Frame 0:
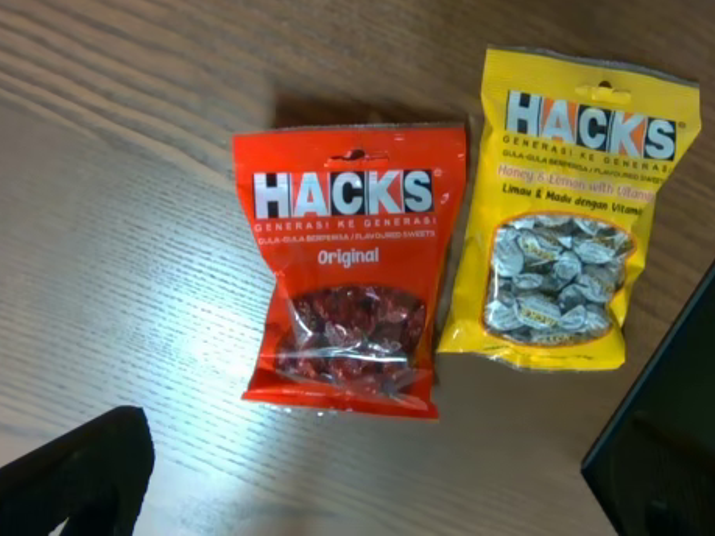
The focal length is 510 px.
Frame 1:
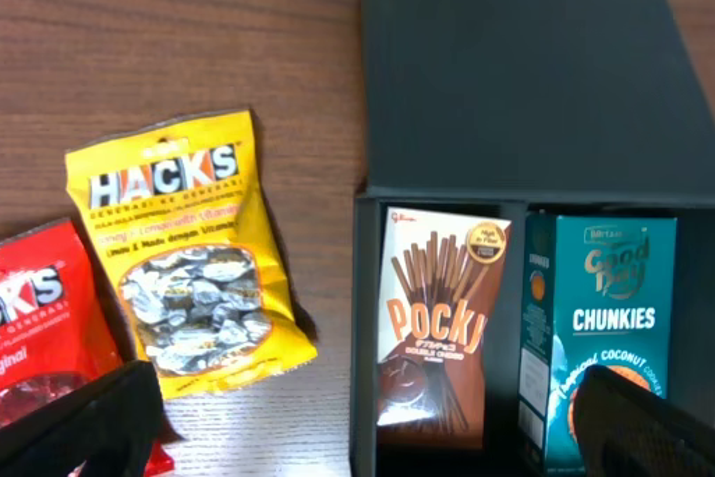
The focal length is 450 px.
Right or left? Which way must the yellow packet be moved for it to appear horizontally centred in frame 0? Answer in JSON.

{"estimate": "left"}

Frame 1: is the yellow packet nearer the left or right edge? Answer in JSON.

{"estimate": "left"}

